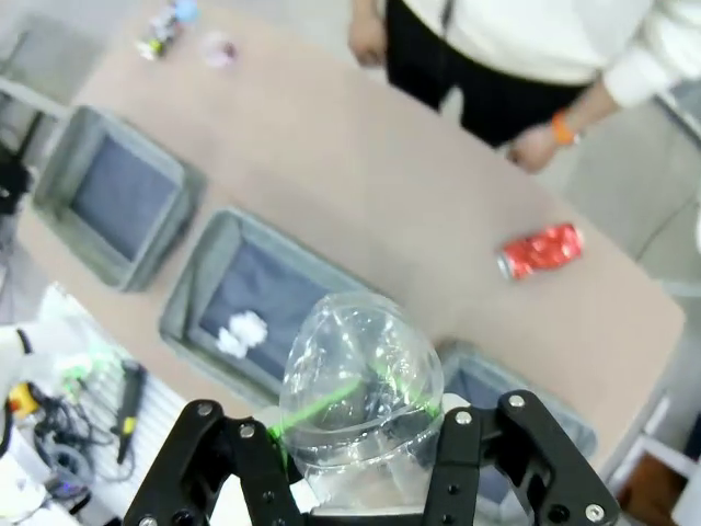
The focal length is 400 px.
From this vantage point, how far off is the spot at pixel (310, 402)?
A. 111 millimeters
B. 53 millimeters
A. 111 millimeters
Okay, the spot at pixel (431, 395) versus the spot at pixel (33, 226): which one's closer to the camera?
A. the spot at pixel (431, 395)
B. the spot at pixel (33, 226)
A. the spot at pixel (431, 395)
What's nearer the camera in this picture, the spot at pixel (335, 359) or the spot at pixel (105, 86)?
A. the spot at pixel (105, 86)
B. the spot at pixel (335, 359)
B. the spot at pixel (335, 359)
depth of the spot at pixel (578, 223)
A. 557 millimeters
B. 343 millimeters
A. 557 millimeters
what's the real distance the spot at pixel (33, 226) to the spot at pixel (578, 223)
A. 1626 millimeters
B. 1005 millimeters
B. 1005 millimeters
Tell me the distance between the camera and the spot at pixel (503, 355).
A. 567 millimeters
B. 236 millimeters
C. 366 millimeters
A. 567 millimeters
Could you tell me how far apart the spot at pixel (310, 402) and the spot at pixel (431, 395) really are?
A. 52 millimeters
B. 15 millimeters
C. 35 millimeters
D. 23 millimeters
C. 35 millimeters
